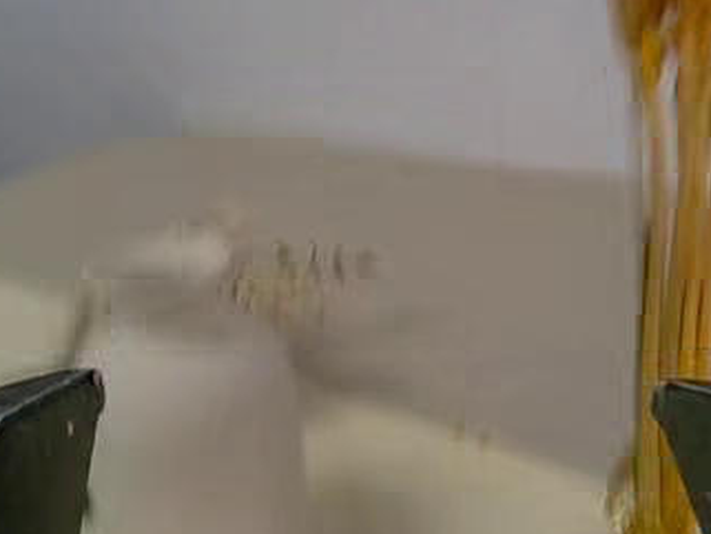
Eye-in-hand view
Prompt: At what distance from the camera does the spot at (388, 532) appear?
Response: 36.9 cm

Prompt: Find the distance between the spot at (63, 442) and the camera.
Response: 8.6 cm

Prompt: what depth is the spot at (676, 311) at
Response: 13.8 cm

